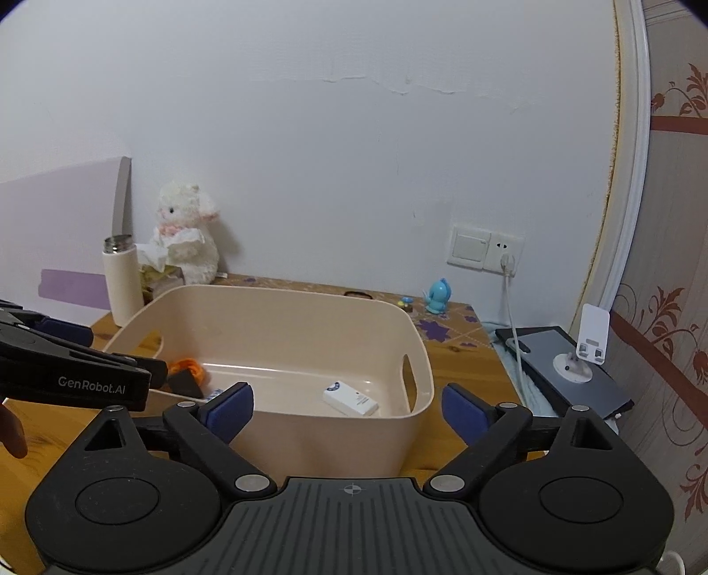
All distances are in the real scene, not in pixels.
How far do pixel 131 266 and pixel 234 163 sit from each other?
32.0 centimetres

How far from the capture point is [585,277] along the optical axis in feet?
2.241

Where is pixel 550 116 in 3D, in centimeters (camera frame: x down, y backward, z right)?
(-42.3, -52.8, 43.2)

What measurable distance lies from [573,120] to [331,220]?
60.7 centimetres

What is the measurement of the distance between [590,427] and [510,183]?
0.674 meters

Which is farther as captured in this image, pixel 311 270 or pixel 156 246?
pixel 311 270

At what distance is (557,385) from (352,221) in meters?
0.527

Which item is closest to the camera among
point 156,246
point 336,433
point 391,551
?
point 391,551

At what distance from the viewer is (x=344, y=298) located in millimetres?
392

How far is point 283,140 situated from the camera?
603 millimetres

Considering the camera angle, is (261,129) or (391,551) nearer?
(391,551)

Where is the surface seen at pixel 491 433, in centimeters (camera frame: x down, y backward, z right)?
(3.2, -7.6, 3.6)

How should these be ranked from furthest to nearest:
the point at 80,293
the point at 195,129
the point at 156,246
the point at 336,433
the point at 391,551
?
the point at 80,293, the point at 195,129, the point at 156,246, the point at 336,433, the point at 391,551

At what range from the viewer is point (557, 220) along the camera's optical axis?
631mm

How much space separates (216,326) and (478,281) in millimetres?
563

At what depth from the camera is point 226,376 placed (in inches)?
15.91

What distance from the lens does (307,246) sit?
70.2cm

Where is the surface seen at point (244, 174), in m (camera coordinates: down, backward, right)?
(-0.290, -0.638, -0.227)

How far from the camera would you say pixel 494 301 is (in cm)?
72.9

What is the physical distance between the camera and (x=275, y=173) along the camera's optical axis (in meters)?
0.634

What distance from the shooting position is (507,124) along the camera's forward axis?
1.816 ft

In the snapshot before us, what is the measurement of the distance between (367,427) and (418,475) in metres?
0.134
